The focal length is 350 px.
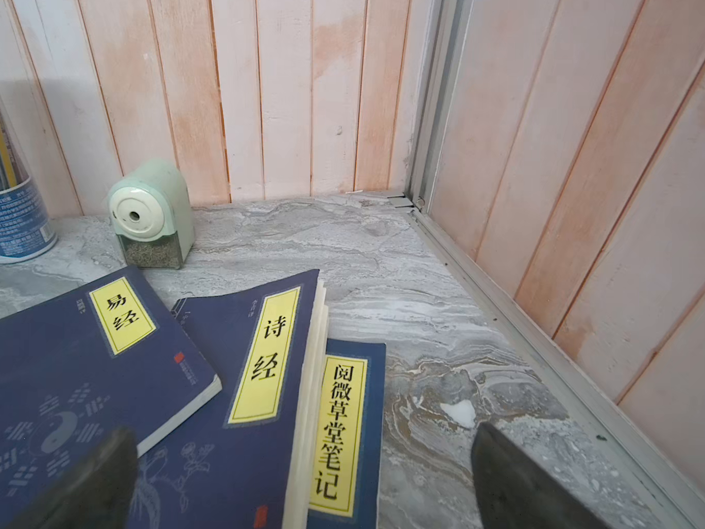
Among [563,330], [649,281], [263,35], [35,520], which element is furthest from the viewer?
[263,35]

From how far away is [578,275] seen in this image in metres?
0.33

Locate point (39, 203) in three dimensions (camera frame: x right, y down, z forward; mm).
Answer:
(-326, -59, 317)

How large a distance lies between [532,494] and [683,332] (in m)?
0.26

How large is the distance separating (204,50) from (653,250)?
1.498 feet

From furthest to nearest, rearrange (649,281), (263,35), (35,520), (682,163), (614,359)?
(263,35) > (614,359) > (649,281) > (682,163) > (35,520)

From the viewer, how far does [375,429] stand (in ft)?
0.67

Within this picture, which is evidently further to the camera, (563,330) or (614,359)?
(563,330)

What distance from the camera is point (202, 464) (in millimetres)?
163

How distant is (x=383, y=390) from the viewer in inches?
8.87

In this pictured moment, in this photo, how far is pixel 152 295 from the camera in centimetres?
26.8

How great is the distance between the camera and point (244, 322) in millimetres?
242

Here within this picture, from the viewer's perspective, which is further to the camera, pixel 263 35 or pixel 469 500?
pixel 263 35

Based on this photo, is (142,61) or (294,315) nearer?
(294,315)

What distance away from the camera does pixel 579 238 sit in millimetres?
322

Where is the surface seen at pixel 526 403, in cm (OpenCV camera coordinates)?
(11.2, 8.5, 25.2)

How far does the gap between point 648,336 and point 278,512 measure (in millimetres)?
282

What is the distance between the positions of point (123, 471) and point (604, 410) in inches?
12.33

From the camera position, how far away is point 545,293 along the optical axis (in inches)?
14.08

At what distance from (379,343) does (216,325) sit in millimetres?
125

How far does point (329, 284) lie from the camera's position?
0.33 m

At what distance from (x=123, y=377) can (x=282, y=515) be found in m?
0.14

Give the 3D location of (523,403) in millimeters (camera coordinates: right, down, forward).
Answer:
(111, 85, 251)
